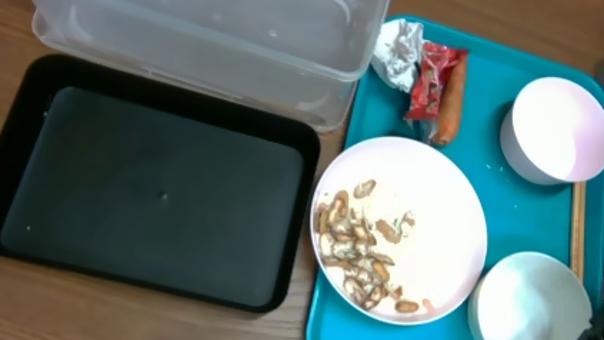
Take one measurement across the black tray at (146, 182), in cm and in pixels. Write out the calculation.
Real size: about 18.8 cm
Edges: (120, 278), (165, 85)
Apparent size = sqrt((165 - 120)^2 + (278 - 85)^2) = 198 px
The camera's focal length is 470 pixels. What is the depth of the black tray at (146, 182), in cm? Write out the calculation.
Distance = focal length * real size / apparent size = 470 * 18.8 / 198 = 44.6 cm
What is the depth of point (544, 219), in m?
0.514
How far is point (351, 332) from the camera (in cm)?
44.7
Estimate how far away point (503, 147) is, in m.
0.514
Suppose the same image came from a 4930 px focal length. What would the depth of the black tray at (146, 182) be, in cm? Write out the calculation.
Distance = focal length * real size / apparent size = 4930 * 18.8 / 198 = 468.1 cm
